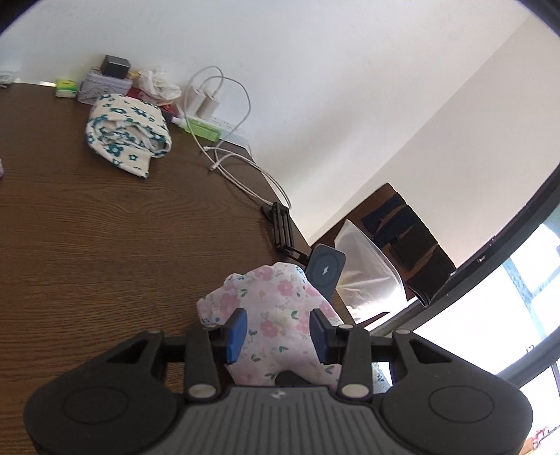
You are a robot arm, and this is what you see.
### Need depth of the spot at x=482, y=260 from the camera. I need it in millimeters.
Depth: 884 mm.

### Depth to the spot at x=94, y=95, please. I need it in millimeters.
It's about 334 mm away.

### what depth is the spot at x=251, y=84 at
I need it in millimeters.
Somewhere near 566 mm.

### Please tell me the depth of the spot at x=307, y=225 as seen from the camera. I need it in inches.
I'd estimate 50.5 in.

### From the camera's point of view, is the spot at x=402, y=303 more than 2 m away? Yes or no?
no

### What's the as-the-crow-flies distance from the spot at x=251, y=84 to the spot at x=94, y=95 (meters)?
approx 0.387 m

